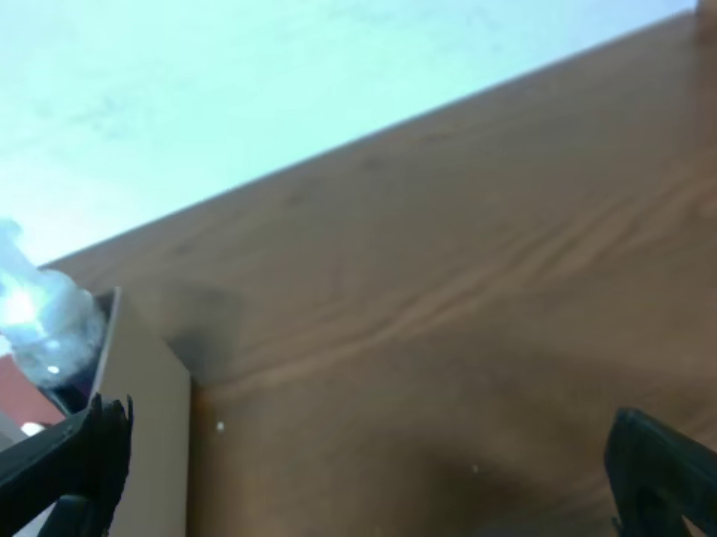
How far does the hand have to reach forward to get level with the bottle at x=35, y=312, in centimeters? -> 13.6
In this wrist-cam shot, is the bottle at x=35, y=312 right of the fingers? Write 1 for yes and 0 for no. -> 0
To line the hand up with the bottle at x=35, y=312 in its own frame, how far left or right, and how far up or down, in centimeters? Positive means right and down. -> [-16.6, 5.0]
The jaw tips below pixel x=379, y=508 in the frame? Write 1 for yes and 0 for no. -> 0
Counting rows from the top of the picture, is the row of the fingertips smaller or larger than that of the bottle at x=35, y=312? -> larger
